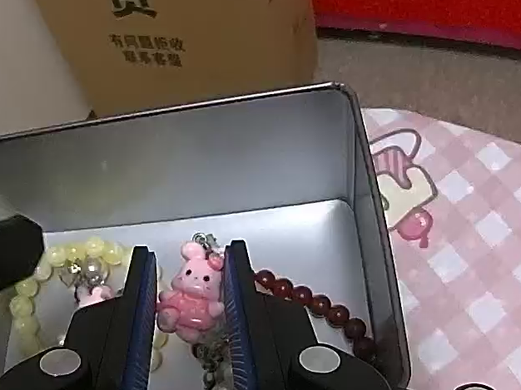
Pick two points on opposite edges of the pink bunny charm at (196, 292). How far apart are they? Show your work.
True size ≈ 2.3 cm
Edges: (177, 335), (214, 253)
Apparent size = √((214 − 177)² + (335 − 253)²) = 90 px
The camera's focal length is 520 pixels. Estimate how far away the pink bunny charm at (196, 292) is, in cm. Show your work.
Distance = focal length × true size ÷ apparent size = 520 × 2.3 ÷ 90 = 13.3 cm
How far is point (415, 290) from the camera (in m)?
0.167
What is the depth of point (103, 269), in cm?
20.0
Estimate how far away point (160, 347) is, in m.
0.178
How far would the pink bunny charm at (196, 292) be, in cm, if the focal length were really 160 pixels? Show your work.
Distance = focal length × true size ÷ apparent size = 160 × 2.3 ÷ 90 = 4.1 cm
